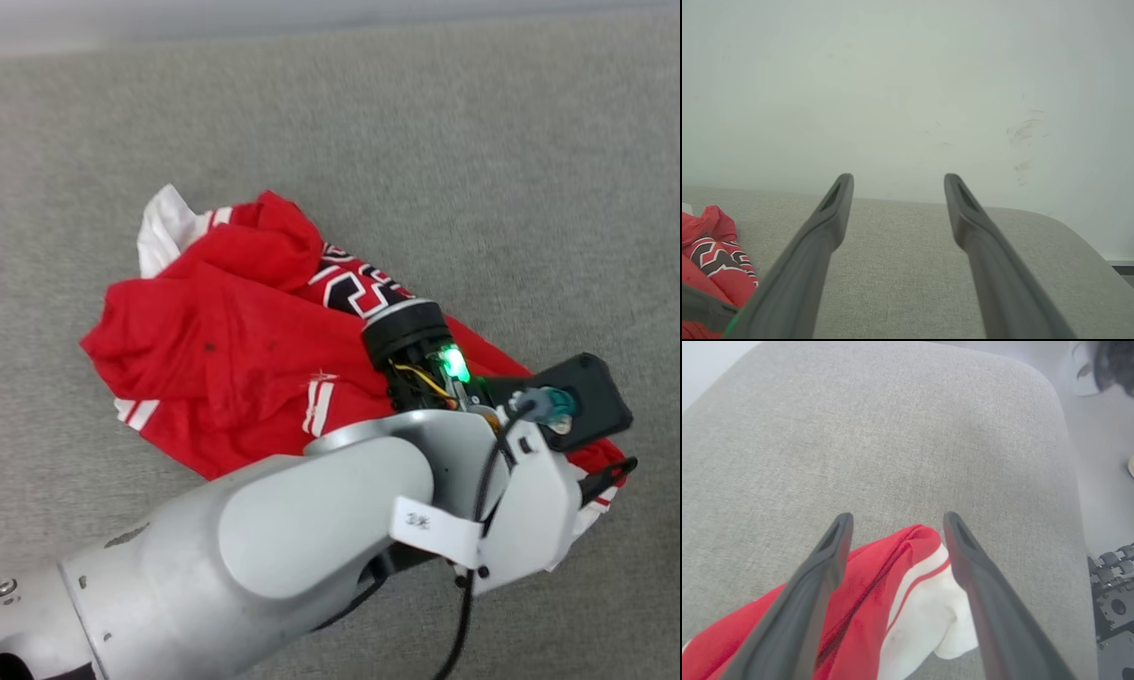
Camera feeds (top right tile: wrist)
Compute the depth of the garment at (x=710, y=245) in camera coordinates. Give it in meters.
approximately 0.228 meters
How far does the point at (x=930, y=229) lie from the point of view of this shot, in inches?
approximately 14.5 inches
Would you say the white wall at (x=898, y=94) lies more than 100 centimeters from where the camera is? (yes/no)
no
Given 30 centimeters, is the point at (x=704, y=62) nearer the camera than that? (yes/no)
no
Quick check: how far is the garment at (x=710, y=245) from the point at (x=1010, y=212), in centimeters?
approximately 47.5 centimeters
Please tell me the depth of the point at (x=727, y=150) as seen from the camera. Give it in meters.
approximately 0.604 meters
